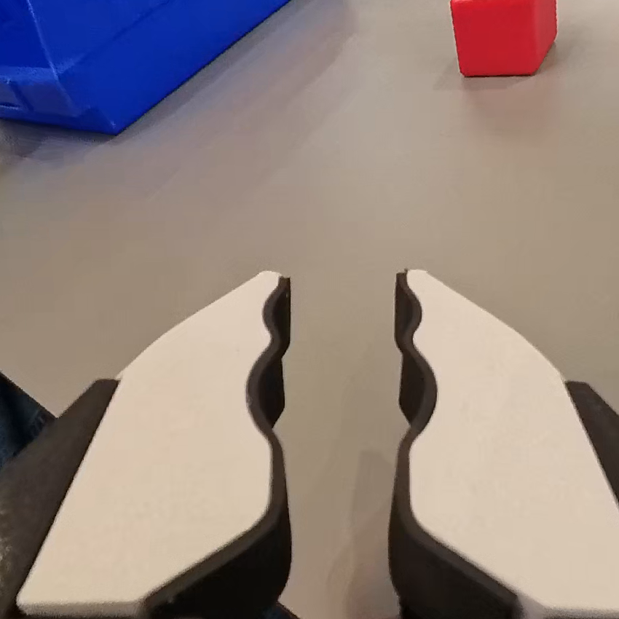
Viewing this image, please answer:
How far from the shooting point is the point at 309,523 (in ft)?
0.554

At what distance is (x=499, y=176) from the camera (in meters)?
0.250

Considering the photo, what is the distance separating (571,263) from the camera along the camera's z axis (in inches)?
7.99

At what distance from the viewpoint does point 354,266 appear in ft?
0.790

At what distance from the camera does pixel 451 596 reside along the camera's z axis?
67 millimetres
